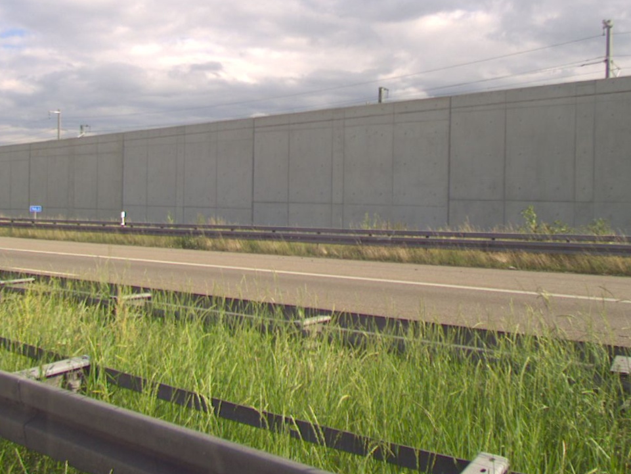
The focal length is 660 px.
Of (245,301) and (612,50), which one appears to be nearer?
(245,301)

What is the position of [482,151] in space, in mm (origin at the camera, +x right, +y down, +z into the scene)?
(6221, -3128, 25043)

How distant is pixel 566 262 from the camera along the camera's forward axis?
18055 mm

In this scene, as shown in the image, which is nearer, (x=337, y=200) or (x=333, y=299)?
(x=333, y=299)

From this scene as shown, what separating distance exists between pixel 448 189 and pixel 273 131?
29.9 ft

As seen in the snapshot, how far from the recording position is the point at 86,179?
39185 mm

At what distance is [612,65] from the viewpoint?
1688 inches

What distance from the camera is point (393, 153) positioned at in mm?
27148

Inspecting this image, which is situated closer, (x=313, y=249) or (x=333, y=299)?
(x=333, y=299)

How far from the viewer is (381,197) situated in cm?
2761

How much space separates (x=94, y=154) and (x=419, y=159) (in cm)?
2137

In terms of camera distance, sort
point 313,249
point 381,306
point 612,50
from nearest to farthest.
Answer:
point 381,306, point 313,249, point 612,50

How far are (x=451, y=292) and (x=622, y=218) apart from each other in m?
12.4

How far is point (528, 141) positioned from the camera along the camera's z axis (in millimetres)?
24168

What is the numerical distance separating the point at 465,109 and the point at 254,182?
1083 cm

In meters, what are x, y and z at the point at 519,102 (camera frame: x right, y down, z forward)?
(7.33, -4.77, 24.21)

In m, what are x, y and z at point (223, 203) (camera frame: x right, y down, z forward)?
(-4.66, -1.64, 32.59)

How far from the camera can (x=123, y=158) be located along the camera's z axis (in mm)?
37105

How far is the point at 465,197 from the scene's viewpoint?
25534mm

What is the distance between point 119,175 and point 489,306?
30458 millimetres

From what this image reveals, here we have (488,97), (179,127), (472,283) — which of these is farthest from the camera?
(179,127)

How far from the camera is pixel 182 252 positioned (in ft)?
80.4

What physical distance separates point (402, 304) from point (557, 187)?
14.6 meters
